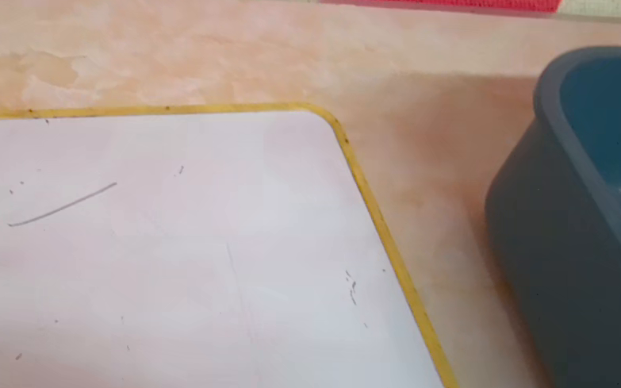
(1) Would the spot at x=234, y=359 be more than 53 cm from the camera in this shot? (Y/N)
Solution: N
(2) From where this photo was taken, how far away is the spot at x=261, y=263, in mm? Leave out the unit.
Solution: 246
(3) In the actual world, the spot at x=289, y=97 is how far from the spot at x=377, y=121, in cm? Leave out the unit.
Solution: 5.0
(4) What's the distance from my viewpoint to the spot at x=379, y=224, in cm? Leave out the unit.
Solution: 28.2
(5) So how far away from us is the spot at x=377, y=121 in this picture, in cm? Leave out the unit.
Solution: 33.3
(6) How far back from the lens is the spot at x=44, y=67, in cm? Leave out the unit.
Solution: 28.5
